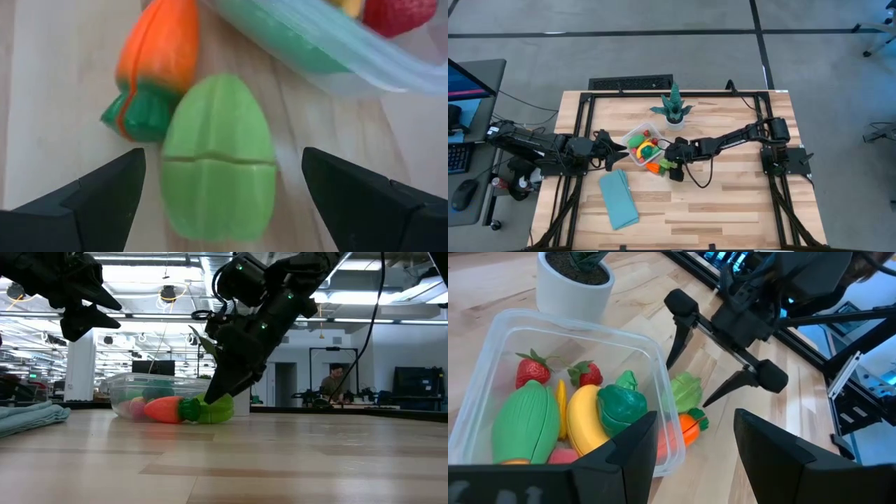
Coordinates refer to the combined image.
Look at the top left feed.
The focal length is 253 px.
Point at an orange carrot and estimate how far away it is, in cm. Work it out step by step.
Location: (161, 47)
Edge pixels: (120, 51), (194, 72)
Apparent span = sqrt((194 - 120)^2 + (72 - 51)^2) = 77 px
Real span ≈ 3.7 cm
Depth = focal length * real span / apparent span = 253 * 3.7 / 77 = 12.2 cm
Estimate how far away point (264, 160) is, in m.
0.105
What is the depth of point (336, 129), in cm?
14.1
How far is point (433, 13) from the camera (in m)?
0.130
